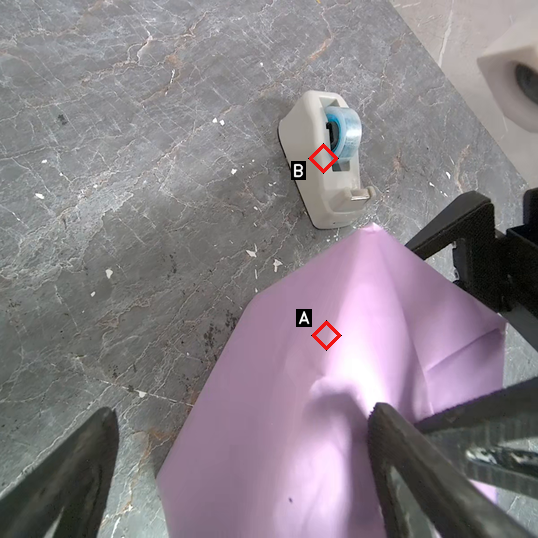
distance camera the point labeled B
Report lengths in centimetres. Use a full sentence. Relative to the camera, the point labeled B sits at a depth of 27.3cm.
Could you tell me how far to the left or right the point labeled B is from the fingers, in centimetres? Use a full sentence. I need to move sideways to line up with the point labeled B, and the move is 7.7cm right.
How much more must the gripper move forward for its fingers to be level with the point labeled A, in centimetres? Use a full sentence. Measured along the approach axis, the fingertips are short of the point labeled A by 2.0cm.
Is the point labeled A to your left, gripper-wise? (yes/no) No.
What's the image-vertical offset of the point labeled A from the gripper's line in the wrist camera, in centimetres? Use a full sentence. The gripper's vertical error to the point labeled A, expressed in its own frame, is 1.7cm up.
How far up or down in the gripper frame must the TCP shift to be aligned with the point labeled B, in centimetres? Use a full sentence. The gripper's vertical error to the point labeled B, expressed in its own frame, is 3.9cm up.
